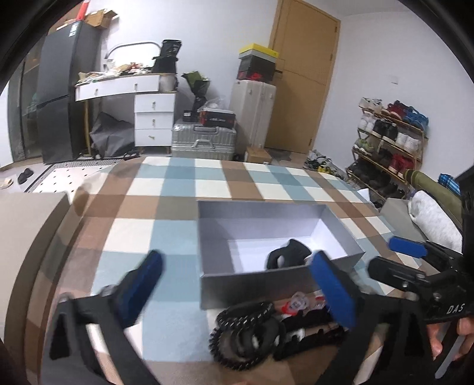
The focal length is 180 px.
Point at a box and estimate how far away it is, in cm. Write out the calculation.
Pixel: (254, 155)
Edges: (245, 154), (271, 157)
Size in the image = sqrt((271 - 245)^2 + (157 - 154)^2) = 26 px
True size ≈ 20.3 cm
Depth = focal length * true size / size in the image = 180 * 20.3 / 26 = 140.5 cm
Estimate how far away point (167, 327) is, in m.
0.130
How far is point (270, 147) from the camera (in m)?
2.140
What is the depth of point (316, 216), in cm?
24.5
